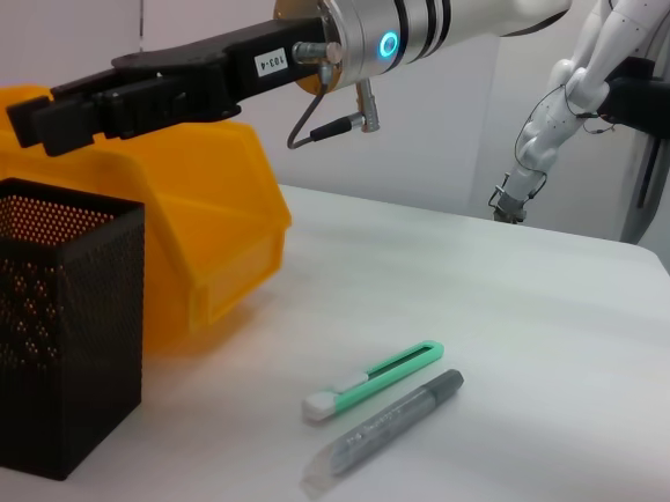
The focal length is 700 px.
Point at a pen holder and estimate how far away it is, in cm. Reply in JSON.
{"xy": [71, 243], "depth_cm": 27.8}
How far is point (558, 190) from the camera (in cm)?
235.1
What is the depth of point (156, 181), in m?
0.51
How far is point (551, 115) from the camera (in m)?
1.84
